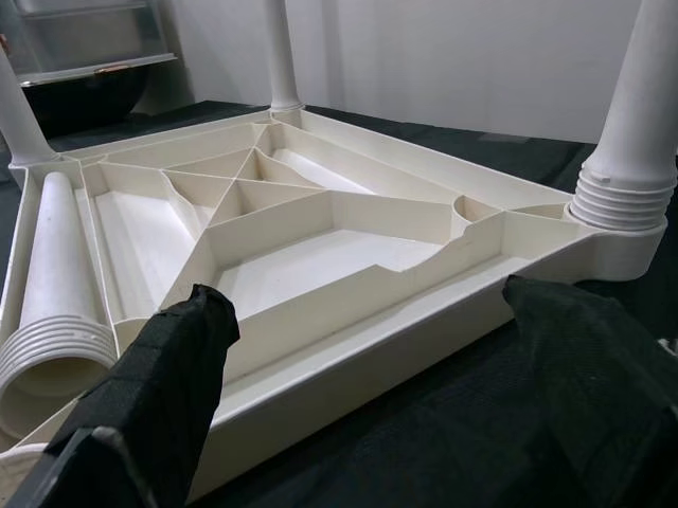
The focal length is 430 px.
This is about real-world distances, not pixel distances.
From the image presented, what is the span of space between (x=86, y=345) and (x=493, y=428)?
0.167 metres

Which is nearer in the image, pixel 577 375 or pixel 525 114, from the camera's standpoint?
pixel 577 375

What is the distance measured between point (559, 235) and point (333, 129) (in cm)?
34.9

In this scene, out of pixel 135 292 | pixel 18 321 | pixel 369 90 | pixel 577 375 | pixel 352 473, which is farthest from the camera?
pixel 369 90

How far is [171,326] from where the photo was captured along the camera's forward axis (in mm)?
78

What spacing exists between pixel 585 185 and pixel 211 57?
2.679ft

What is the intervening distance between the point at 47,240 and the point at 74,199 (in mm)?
149

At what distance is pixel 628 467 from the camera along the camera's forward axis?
63 millimetres

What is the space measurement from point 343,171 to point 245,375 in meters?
0.281

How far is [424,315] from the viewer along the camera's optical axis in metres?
0.184

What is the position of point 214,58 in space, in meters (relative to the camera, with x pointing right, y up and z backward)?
(-0.258, 0.392, -0.863)

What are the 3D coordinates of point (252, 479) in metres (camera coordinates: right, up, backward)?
(-0.034, -0.085, -0.161)

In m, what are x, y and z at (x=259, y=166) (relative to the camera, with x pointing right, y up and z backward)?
(-0.086, 0.088, -0.439)

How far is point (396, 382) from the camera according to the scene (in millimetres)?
194

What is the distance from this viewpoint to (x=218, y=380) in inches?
3.62

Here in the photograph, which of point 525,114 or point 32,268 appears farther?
point 525,114

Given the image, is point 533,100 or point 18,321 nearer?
point 18,321

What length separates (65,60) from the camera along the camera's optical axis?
2.639ft

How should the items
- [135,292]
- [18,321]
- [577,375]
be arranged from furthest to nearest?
1. [135,292]
2. [18,321]
3. [577,375]

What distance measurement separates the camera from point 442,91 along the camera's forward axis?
602mm

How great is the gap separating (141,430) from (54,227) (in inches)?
12.89

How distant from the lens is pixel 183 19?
86.9 centimetres

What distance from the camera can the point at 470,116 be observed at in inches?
23.25
